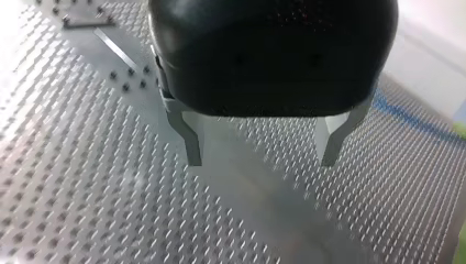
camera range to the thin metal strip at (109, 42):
55.4 cm
